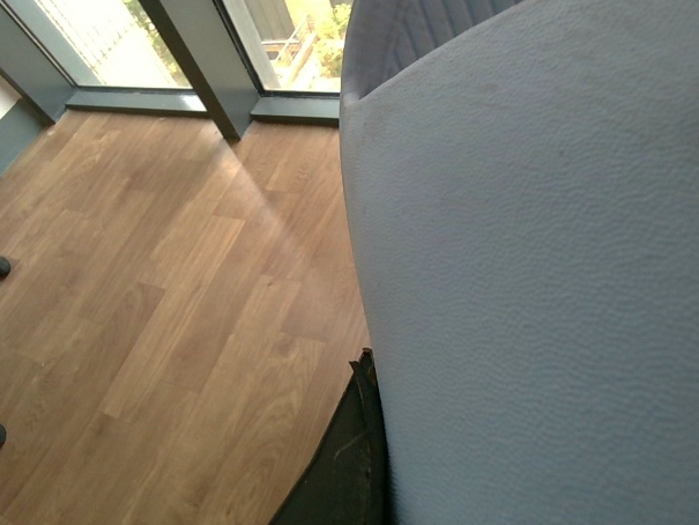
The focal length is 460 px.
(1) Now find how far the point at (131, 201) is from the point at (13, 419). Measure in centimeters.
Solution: 59.4 cm.
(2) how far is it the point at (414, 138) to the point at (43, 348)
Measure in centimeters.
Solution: 124.0 cm.
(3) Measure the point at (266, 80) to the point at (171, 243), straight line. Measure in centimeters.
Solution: 54.1 cm.
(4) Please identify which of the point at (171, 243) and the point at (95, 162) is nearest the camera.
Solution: The point at (171, 243).
